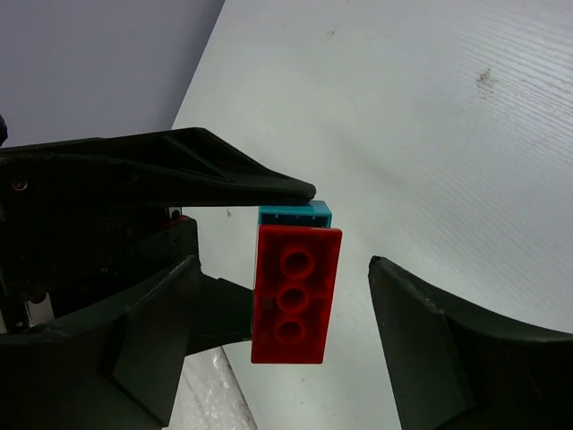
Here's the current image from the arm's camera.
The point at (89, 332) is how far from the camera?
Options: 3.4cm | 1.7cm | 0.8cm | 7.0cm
7.0cm
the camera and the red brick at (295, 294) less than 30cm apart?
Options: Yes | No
Yes
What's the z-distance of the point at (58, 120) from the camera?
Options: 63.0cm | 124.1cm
63.0cm
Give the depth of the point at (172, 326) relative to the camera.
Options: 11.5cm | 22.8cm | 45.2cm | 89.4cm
11.5cm
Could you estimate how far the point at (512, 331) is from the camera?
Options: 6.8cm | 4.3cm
6.8cm
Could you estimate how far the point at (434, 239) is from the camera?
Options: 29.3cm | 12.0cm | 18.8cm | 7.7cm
29.3cm
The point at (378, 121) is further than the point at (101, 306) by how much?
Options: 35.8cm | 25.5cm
25.5cm
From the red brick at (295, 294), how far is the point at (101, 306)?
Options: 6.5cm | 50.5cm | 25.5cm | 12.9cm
6.5cm
